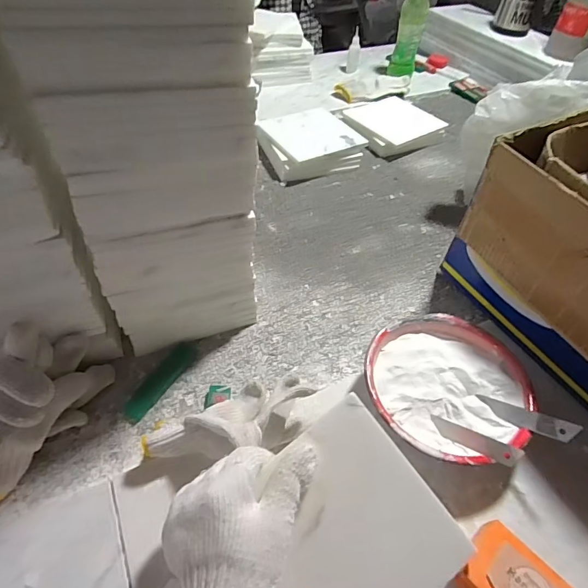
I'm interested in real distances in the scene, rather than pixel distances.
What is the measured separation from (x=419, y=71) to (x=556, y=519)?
1062 mm

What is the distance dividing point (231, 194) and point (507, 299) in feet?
1.161

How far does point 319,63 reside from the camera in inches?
42.79

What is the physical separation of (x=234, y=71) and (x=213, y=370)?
0.317 m

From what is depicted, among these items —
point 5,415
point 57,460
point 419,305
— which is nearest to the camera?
point 5,415

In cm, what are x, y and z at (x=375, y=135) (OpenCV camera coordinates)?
(15.6, -30.6, 80.6)

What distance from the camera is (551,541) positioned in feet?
1.225

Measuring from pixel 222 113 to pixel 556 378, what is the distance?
0.457 metres

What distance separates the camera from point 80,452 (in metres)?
0.422

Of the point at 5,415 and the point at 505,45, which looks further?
the point at 505,45

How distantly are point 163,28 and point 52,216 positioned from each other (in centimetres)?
16.7

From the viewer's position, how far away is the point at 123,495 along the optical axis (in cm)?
38.8

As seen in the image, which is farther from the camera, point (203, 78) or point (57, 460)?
point (57, 460)

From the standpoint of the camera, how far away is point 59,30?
10.58 inches

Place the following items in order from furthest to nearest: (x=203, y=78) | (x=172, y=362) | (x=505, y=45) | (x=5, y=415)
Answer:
1. (x=505, y=45)
2. (x=172, y=362)
3. (x=5, y=415)
4. (x=203, y=78)

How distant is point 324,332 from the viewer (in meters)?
0.535

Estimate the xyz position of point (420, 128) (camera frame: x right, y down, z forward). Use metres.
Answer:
(0.247, -0.323, 0.815)

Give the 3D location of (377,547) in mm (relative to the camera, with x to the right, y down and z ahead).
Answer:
(64, 194, 320)

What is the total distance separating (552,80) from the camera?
1.895 ft

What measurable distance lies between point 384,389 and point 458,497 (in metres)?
0.120

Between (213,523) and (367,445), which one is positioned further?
(367,445)

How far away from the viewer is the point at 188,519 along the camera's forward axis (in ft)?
0.953

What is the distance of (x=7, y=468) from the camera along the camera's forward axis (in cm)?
38.2
